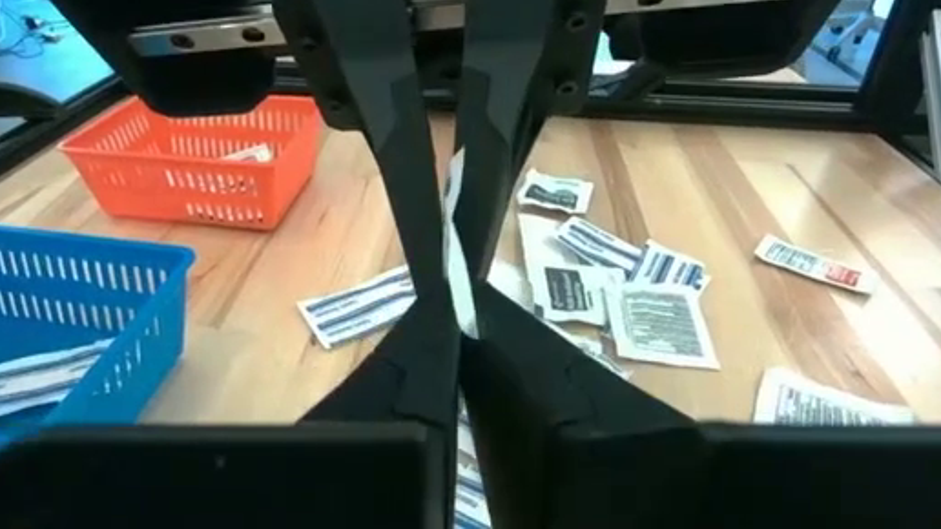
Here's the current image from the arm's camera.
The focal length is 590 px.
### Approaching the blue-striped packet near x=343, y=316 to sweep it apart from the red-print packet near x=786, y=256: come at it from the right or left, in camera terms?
right

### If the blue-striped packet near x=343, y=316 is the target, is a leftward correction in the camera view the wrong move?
no

